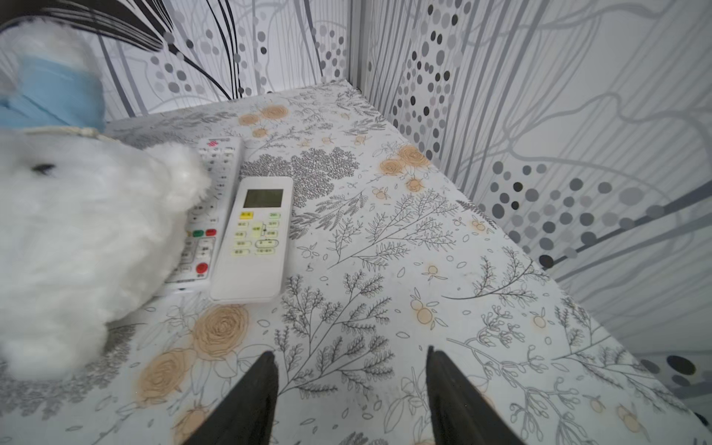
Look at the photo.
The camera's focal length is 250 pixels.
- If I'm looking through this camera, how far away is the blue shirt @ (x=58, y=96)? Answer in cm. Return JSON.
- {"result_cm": 17.3}
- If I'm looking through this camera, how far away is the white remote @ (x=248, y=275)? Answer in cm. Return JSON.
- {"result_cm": 19.6}
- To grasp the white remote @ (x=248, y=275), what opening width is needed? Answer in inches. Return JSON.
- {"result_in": 2.1}
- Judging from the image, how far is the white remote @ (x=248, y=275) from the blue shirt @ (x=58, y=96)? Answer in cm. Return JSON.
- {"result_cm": 17.4}
